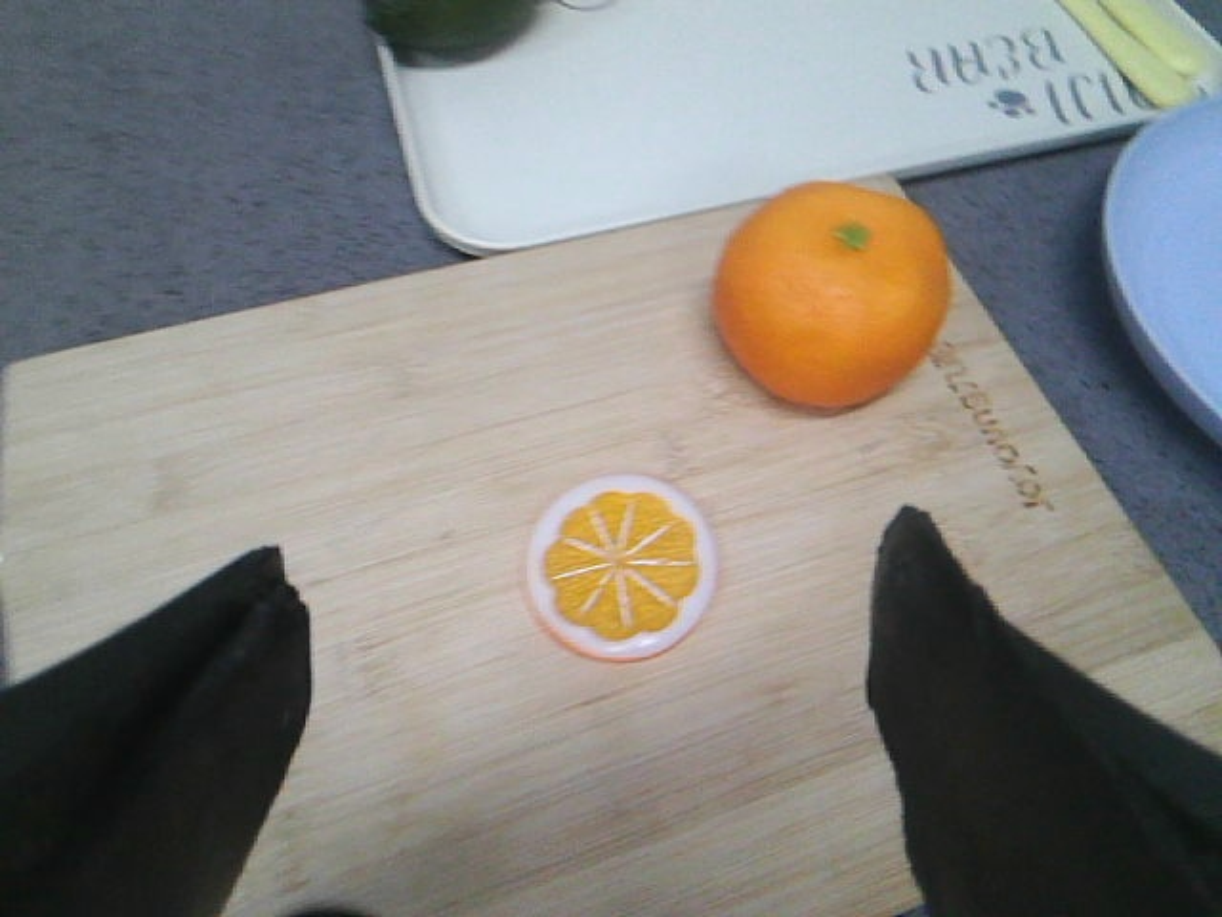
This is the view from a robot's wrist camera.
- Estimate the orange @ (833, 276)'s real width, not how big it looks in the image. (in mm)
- A grasp on the orange @ (833, 276) requires a jaw opening of about 70 mm.
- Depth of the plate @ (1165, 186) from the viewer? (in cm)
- From the lens, the plate @ (1165, 186) is about 38.2 cm away.
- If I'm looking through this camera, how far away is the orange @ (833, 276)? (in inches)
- The orange @ (833, 276) has a depth from the camera of 11.0 in.
